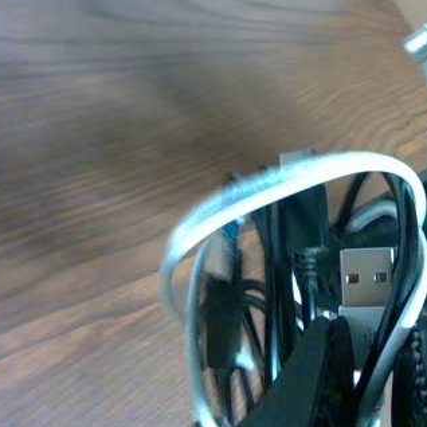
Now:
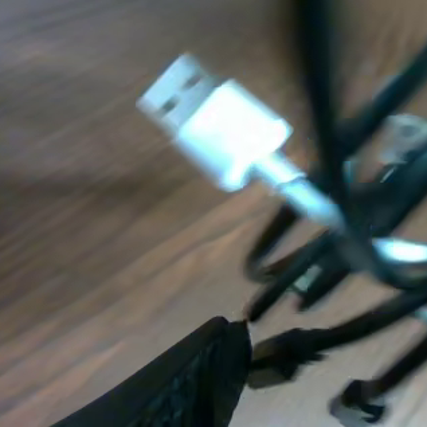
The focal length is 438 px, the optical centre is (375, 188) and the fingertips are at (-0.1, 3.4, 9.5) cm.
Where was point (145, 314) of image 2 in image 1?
[18, 382]
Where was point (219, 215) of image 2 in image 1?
[128, 292]
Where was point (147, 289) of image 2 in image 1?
[29, 354]
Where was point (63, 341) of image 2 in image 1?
out of view
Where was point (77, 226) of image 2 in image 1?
out of view
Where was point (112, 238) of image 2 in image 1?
[12, 294]
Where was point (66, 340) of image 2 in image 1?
out of view
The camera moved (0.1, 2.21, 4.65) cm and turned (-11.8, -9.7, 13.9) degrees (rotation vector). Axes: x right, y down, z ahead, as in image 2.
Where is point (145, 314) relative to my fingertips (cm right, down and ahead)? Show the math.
Match in image 1: (18, 382)
Lens distortion: small
Corrected for the turn = (18, 382) rotated by (11.8, 9.7, -13.9) degrees = (183, 326)
Disparity in x = 183 - 145 = 38 px
Pixels from centre = 183 - 375 = -192 px
Depth = (focal length · move right - pixels from centre · move ahead) / disparity = (438 · 0.1 - (-192) · 4.65) / 38 = (43.8 - (-892.8)) / 38 = 936.6 / 38 = 24.6 cm
Right of the camera ≈ -13.0 cm
Down from the camera ≈ 7.2 cm
Offset = (right, down, depth) - fingertips = (-13.0, 7.2, 24.6) - (-0.1, 3.4, 9.5) = (-12.9, 3.8, 15.1) cm
Between the fingers? no
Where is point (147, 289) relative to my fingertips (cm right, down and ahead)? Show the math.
Match in image 1: (29, 354)
Lens distortion: small
Corrected for the turn = (29, 354) rotated by (11.8, 9.7, -13.9) degrees = (183, 303)
Disparity in x = 183 - 147 = 36 px
Pixels from centre = 183 - 375 = -192 px
Depth = (focal length · move right - pixels from centre · move ahead) / disparity = (438 · 0.1 - (-192) · 4.65) / 36 = (43.8 - (-892.8)) / 36 = 936.6 / 36 = 26.0 cm
Right of the camera ≈ -13.7 cm
Down from the camera ≈ 6.1 cm
Offset = (right, down, depth) - fingertips = (-13.7, 6.1, 26.0) - (-0.1, 3.4, 9.5) = (-13.6, 2.7, 16.5) cm
Between the fingers? no
